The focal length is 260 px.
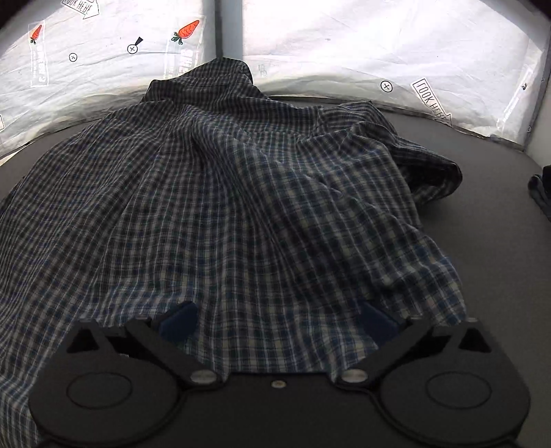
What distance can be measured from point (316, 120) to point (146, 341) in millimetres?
350

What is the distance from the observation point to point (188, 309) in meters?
0.118

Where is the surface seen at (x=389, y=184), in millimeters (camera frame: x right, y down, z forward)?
(83, -43, 186)

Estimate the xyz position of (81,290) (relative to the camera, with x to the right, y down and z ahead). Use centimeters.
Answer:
(-16.9, 4.2, 16.5)

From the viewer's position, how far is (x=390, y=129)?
308 mm

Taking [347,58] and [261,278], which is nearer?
[261,278]

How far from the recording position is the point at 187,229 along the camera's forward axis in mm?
215

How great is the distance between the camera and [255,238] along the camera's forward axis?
208mm

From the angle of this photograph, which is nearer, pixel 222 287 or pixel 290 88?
pixel 222 287

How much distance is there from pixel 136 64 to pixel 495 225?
74.0 cm

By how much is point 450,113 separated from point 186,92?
1.924 feet

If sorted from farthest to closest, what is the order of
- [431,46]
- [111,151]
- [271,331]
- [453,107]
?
[453,107]
[431,46]
[111,151]
[271,331]

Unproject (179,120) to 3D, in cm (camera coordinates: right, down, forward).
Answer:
(-15.6, -18.1, 33.9)

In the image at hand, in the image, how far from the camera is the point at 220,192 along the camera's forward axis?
0.802ft

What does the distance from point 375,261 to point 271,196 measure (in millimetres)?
91

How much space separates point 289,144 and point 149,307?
0.257 metres

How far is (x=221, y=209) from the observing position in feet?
0.764

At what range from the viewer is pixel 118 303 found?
160 millimetres

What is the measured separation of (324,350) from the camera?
150 millimetres

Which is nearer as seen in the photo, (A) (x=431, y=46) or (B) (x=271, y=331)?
(B) (x=271, y=331)

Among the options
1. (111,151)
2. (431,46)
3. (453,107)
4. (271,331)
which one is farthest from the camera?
(453,107)

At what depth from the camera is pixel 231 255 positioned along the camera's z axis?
0.194m

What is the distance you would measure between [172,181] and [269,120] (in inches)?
7.21
